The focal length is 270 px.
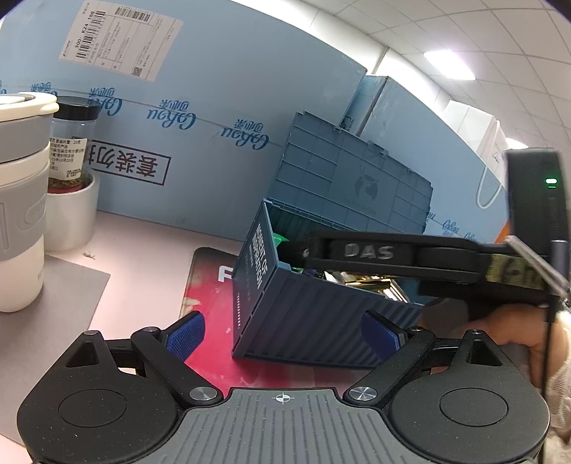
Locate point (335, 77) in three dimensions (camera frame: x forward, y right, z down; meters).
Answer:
(0.275, 0.057, -0.179)

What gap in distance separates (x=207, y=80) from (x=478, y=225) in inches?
20.42

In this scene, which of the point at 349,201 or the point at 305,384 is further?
the point at 349,201

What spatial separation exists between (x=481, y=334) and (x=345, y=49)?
4253 mm

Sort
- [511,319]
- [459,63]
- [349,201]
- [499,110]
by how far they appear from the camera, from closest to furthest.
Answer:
[511,319], [349,201], [459,63], [499,110]

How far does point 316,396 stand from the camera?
0.06 m

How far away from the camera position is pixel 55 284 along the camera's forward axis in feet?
0.53

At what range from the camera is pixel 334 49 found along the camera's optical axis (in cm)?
25.7

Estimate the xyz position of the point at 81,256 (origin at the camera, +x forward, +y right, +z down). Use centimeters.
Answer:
(20.4, -19.4, 2.0)

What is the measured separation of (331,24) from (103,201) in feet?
13.70

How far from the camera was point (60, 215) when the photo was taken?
18.0 centimetres

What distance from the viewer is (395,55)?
3302mm

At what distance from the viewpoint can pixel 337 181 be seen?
27.3 centimetres

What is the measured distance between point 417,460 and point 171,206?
0.33 meters

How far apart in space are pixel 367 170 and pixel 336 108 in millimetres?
85

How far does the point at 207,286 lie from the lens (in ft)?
0.83

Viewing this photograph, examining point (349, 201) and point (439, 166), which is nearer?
point (349, 201)

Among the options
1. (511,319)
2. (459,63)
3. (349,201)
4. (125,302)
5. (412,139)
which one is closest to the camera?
(511,319)

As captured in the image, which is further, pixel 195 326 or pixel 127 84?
pixel 127 84

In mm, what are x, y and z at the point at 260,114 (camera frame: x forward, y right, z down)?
(280, -27, -130)

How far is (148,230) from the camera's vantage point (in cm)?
29.2

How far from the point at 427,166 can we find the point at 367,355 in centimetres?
26.8

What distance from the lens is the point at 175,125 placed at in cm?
26.0
